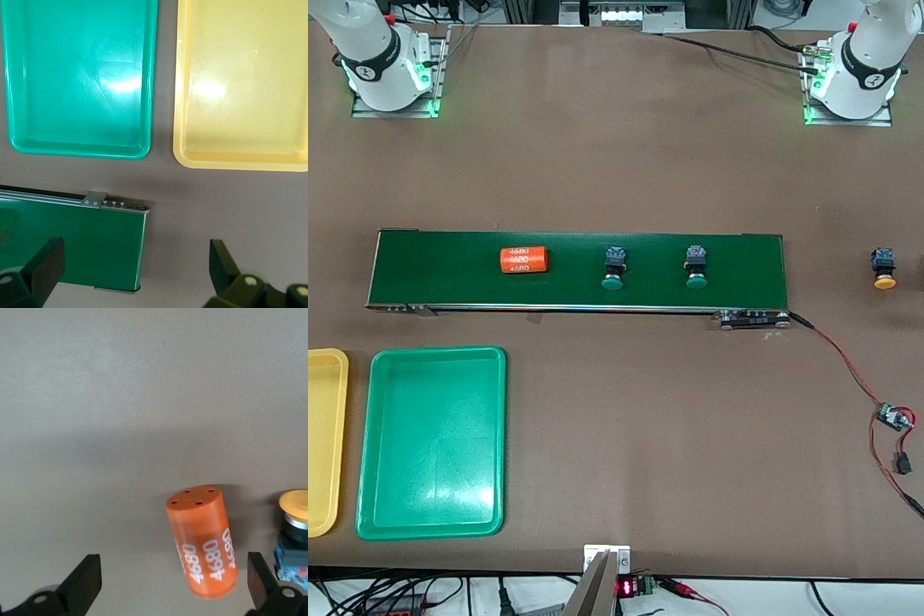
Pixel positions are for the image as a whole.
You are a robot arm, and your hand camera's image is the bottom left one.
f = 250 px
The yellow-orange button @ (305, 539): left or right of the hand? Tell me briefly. Right for the yellow-orange button @ (305, 539).
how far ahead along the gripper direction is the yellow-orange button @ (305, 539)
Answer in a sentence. The yellow-orange button @ (305, 539) is 2.3 cm ahead.
